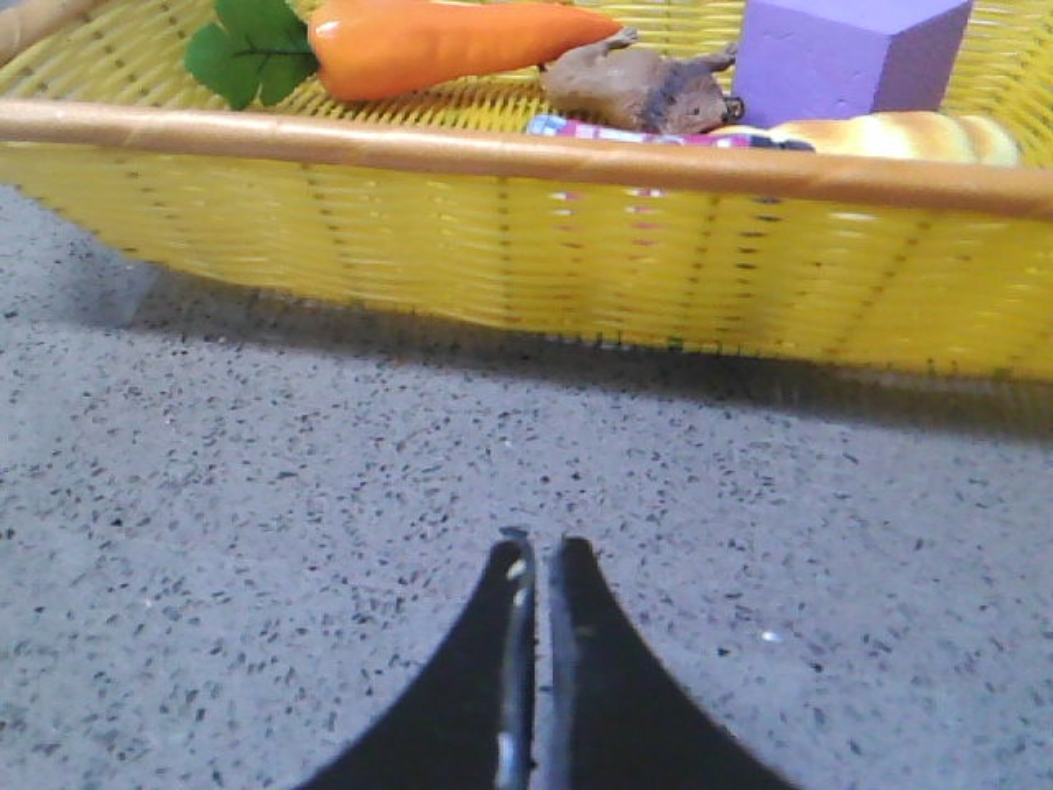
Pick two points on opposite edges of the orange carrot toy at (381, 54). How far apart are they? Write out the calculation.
Physical size ≈ 15.7 cm
Edge pixels: (186, 54), (561, 54)
Size in the image = 561 - 186 = 375 px
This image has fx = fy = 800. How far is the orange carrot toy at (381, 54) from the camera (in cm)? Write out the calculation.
Distance from the camera = focal length · physical size / size in the image = 800 · 15.7 / 375 = 33.5 cm
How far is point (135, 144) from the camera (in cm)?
17.6
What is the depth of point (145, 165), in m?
0.183
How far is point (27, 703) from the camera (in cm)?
14.5
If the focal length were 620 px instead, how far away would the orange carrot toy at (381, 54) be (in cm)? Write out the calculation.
Distance from the camera = focal length · physical size / size in the image = 620 · 15.7 / 375 = 26.0 cm
